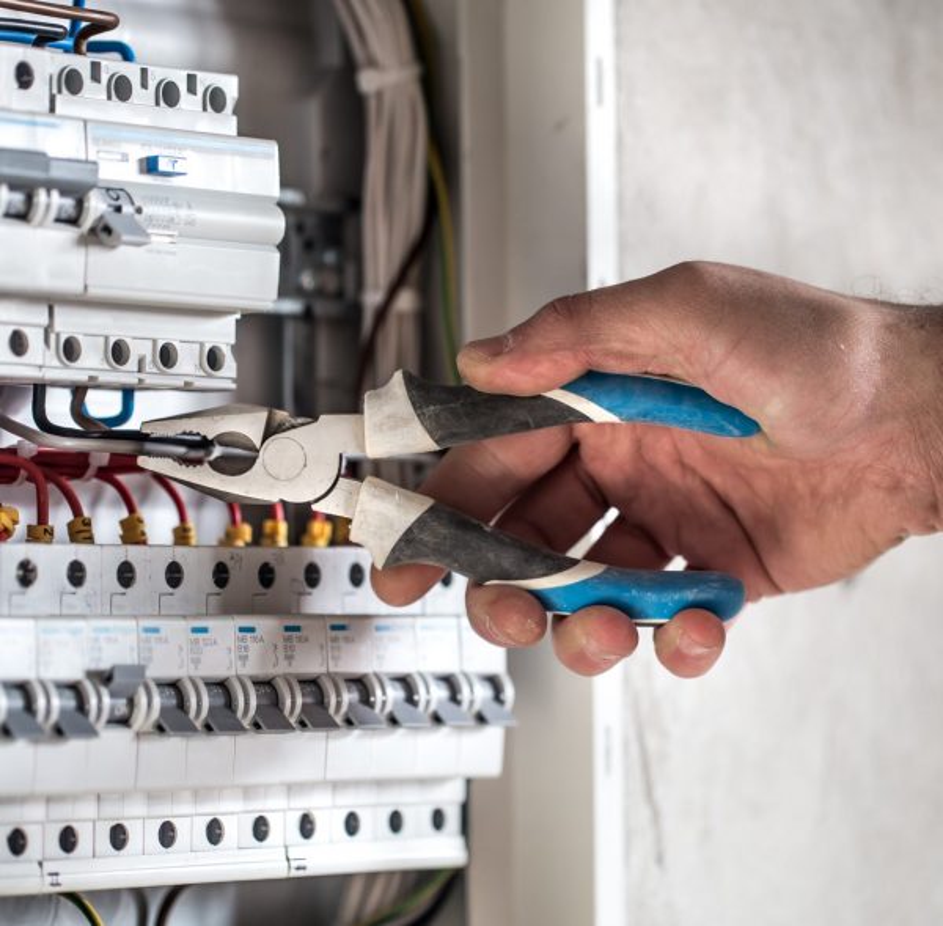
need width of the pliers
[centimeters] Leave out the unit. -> 6
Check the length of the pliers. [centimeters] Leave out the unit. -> 19
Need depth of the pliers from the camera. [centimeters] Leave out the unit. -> 71
